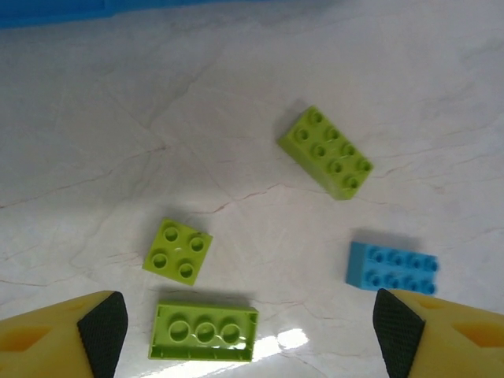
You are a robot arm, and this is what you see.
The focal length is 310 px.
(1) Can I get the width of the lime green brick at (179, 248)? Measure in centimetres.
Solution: 3.1 centimetres, roughly.
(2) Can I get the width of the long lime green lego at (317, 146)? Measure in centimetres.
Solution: 3.4 centimetres, roughly.
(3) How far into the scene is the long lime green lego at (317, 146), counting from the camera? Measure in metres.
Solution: 0.204 metres.
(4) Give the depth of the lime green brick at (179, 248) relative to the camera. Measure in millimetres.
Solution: 179 millimetres or so.
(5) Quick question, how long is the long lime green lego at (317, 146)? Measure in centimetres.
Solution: Maybe 6.1 centimetres.
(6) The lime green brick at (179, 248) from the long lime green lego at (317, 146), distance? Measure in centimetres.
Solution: It comes to 11.0 centimetres.
